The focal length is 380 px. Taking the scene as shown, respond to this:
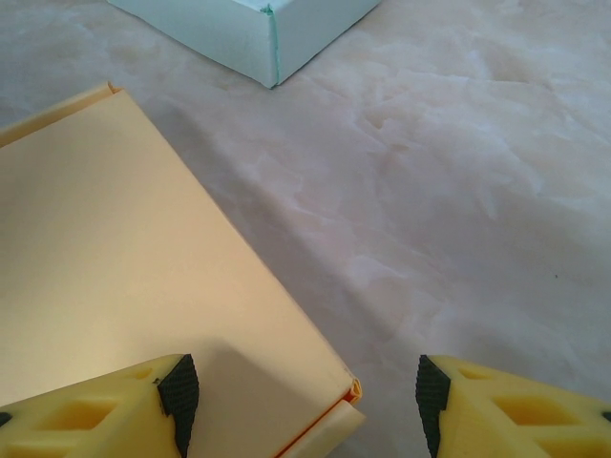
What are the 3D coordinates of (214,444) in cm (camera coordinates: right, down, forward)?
(-2.2, 5.0, 8.8)

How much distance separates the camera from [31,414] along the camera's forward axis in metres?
0.064

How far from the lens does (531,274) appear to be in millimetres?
149

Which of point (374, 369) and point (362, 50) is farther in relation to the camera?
point (362, 50)

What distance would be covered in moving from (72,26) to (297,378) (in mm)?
268

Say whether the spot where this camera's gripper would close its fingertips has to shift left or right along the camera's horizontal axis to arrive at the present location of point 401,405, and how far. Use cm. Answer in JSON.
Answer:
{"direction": "right", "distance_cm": 3.2}

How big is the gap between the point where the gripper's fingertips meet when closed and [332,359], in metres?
0.007

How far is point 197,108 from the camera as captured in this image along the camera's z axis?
0.199m

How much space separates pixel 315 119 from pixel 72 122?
0.108 m

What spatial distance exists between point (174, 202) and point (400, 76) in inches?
5.91

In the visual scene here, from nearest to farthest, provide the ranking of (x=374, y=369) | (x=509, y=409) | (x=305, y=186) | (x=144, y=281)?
(x=509, y=409) < (x=144, y=281) < (x=374, y=369) < (x=305, y=186)

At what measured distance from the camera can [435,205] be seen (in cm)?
16.5

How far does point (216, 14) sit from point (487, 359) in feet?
0.651

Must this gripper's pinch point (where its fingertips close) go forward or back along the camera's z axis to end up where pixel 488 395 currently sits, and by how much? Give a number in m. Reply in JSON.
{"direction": "back", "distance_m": 0.024}

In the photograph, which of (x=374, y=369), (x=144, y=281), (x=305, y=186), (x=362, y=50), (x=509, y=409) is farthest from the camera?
(x=362, y=50)

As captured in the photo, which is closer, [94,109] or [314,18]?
[94,109]

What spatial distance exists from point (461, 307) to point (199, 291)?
0.098 m

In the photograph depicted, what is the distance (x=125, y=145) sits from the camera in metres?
0.132

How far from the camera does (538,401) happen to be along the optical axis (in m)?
0.069

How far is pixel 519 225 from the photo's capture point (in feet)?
0.523

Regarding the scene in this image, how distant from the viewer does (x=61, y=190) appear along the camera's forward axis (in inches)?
4.85

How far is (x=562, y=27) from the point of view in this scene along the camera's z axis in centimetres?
22.5

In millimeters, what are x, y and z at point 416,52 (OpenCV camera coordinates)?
(65, -106, 217)

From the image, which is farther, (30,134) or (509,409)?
(30,134)

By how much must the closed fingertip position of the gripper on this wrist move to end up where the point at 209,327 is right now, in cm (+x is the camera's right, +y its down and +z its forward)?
(-2.6, -1.0, 0.7)

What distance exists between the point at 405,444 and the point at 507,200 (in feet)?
0.362

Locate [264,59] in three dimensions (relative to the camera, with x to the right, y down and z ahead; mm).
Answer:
(-21, -88, 189)
